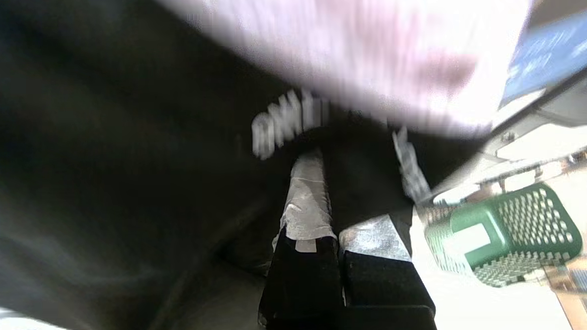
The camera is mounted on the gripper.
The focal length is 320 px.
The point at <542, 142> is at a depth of 41.4 centimeters.
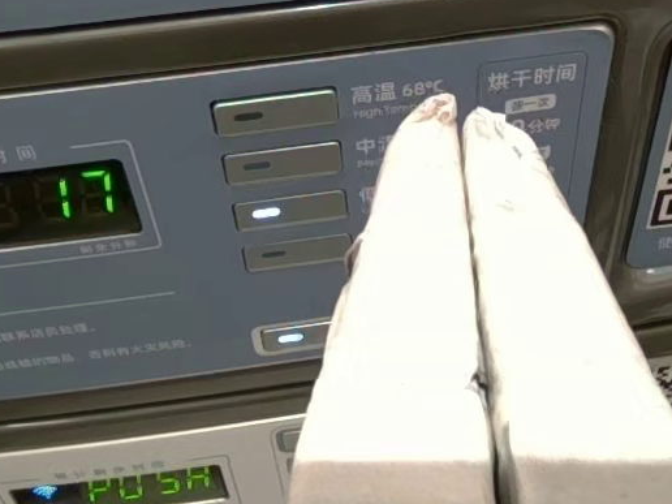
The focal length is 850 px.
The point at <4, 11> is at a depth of 20.2 centimeters.
